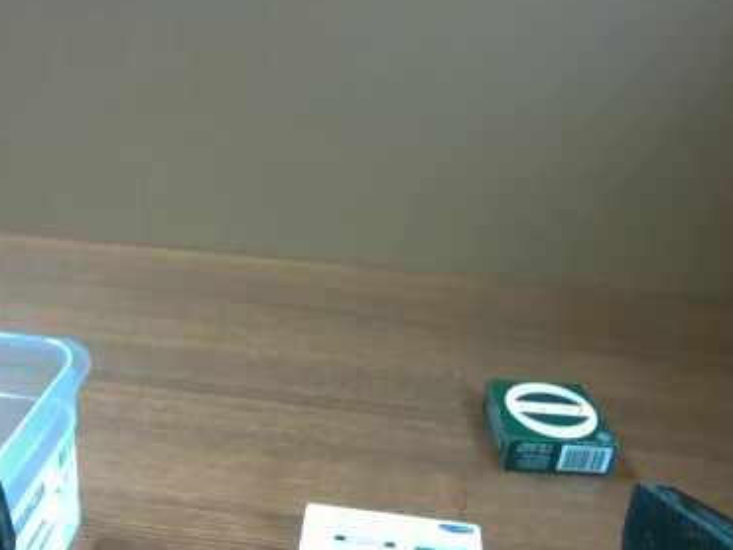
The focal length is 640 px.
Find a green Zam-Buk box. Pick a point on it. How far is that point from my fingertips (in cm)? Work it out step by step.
Where the fingertips would meet: at (333, 512), depth ≈ 9.5 cm
Green Zam-Buk box: at (552, 436), depth ≈ 37.5 cm
Ahead = object depth - fingertip depth = 37.5 - 9.5 = 28.0 cm
Right of the fingertips ≈ 12.8 cm
Down from the fingertips ≈ 5.9 cm
Distance = sqrt(ahead^2 + right^2 + down^2) = sqrt(28.0^2 + 12.8^2 + 5.9^2) = 31.3 cm
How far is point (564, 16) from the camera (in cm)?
51.4
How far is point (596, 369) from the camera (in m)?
0.488
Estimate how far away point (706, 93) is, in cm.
53.4
